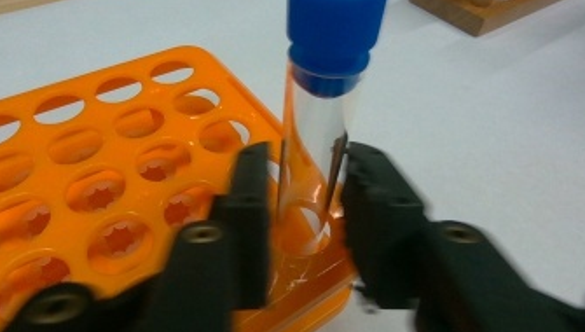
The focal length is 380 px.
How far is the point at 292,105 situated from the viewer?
0.220ft

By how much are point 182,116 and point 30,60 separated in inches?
6.62

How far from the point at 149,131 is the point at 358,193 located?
0.287 ft

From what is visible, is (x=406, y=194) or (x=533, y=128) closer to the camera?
(x=406, y=194)

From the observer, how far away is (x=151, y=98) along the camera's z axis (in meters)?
0.142

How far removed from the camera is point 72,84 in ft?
0.474

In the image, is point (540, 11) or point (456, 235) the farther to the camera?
point (540, 11)

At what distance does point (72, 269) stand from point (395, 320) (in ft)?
0.364

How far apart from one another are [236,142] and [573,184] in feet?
0.564

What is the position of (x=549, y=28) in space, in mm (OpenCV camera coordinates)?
(198, -106, 301)

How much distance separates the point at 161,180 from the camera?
11.8cm

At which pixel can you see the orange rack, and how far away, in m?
(77,207), 0.111 m

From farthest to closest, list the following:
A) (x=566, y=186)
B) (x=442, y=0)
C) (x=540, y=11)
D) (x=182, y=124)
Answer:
(x=540, y=11) > (x=442, y=0) > (x=566, y=186) > (x=182, y=124)

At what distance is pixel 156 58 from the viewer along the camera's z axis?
160 millimetres

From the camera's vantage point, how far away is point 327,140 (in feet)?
0.232

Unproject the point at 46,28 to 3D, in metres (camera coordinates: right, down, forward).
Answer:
(-0.176, -0.098, 0.259)

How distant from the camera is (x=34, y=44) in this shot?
0.246 m

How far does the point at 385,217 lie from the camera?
0.073 metres
